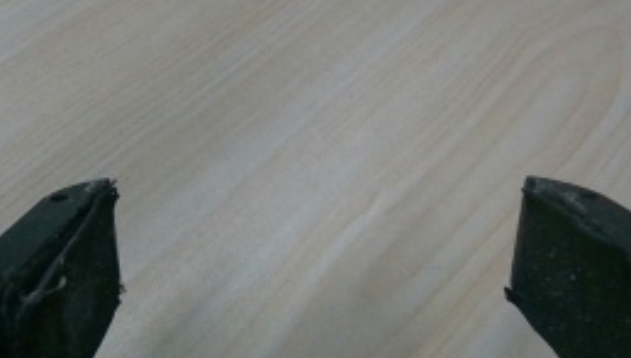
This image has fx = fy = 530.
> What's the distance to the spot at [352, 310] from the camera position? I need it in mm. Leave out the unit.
127
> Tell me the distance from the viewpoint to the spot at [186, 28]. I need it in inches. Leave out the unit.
6
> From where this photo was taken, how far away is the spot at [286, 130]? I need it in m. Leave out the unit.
0.15
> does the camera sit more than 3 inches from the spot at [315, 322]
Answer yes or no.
Yes.
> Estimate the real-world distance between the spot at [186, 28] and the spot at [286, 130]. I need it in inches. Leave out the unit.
2
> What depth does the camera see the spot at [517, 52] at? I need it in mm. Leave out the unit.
171
